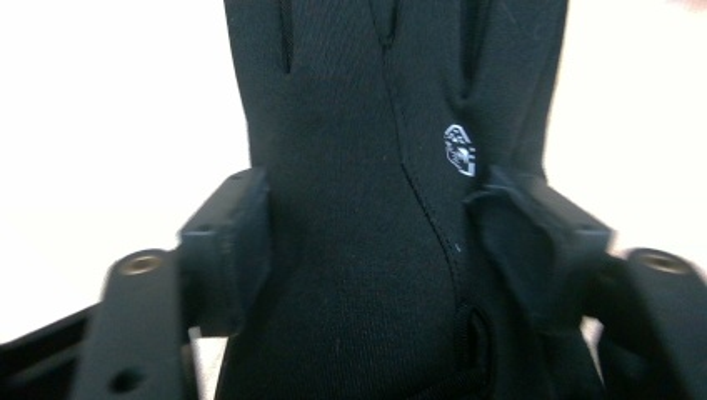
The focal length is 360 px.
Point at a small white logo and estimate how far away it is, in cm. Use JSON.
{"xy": [461, 150], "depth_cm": 11.3}
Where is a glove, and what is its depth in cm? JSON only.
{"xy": [367, 207], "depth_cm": 10.4}
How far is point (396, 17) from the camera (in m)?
0.118
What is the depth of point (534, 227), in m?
0.082
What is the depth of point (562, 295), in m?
0.076
